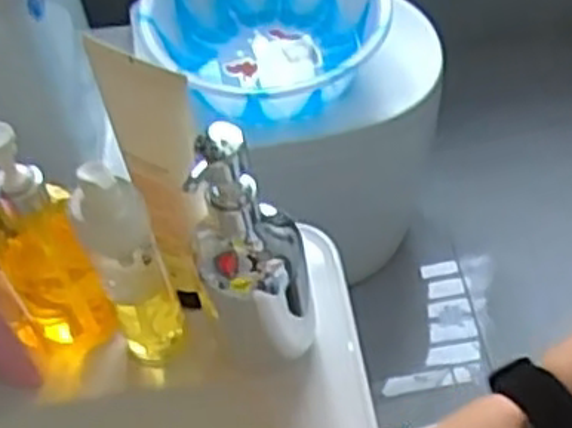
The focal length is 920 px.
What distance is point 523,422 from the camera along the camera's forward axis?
13.65 inches

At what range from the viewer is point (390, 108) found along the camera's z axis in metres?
1.30

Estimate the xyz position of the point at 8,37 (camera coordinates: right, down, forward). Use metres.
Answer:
(-0.320, -0.201, 1.112)

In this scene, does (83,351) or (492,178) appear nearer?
(83,351)

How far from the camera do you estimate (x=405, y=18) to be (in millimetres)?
1335

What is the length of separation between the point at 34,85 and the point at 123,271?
0.67 m

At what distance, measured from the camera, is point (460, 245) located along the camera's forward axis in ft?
5.50

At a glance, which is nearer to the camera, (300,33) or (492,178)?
(300,33)

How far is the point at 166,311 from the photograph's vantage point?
630mm

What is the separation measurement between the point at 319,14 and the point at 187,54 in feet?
0.67

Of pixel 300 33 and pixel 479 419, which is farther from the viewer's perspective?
pixel 300 33

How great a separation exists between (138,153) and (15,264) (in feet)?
0.46

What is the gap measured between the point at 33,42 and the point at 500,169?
35.36 inches

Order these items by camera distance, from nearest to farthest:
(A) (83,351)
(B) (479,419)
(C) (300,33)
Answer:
(B) (479,419)
(A) (83,351)
(C) (300,33)

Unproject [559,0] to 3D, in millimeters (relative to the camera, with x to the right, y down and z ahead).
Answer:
(514, -398, 1745)

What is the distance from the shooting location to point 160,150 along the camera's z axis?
0.58m

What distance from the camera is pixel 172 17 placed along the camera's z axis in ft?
4.26

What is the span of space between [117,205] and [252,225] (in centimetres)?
8.1

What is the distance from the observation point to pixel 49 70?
124.2 centimetres

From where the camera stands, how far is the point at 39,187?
61.4 centimetres

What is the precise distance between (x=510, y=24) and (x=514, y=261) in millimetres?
463

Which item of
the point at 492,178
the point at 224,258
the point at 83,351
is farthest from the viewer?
the point at 492,178

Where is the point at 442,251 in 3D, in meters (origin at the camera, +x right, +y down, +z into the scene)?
(0.293, 0.070, 1.705)
